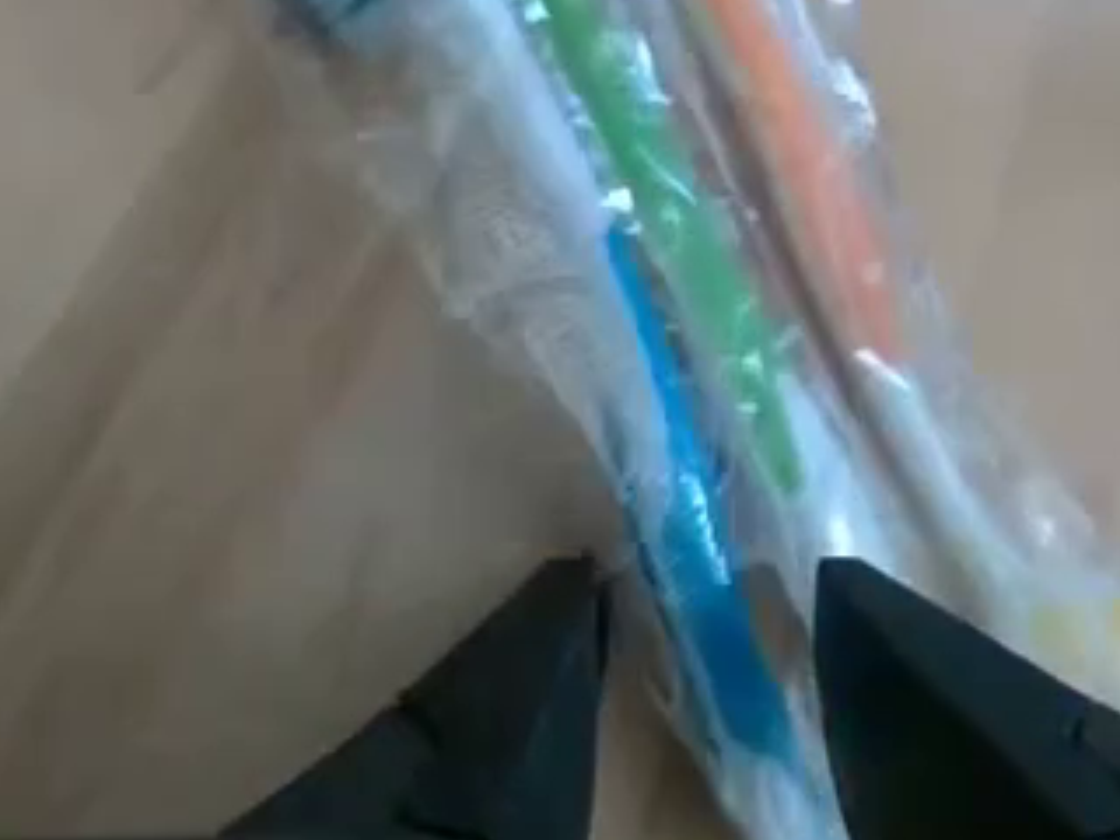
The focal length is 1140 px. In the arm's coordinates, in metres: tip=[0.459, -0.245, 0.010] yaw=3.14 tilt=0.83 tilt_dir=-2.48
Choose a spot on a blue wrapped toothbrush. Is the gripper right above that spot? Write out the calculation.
Blue wrapped toothbrush: pixel (666, 516)
Spot straight below the gripper: (694, 597)
Offset right in the image ≈ -0.003 m
Offset up in the image ≈ 0.008 m
Image right, in the arm's axes = (cos(yaw), sin(yaw)) = (cos(3.14), sin(3.14)) = (-1.000, 0.002)
Image up, in the arm's axes = (-sin(yaw), cos(yaw)) = (-0.002, -1.000)
Move = offset right · image right + offset up · image up = -0.003 · (-1.000, 0.002) + 0.008 · (-0.002, -1.000) = (0.003, -0.008) m
New position = tip + move = (0.459, -0.245) + (0.003, -0.008) = (0.462, -0.253) m
Distance to move = √(0.003² + (-0.008)²) = 0.009 m
Lined up (within 0.02 m)? 0.009 < 0.02, so yes
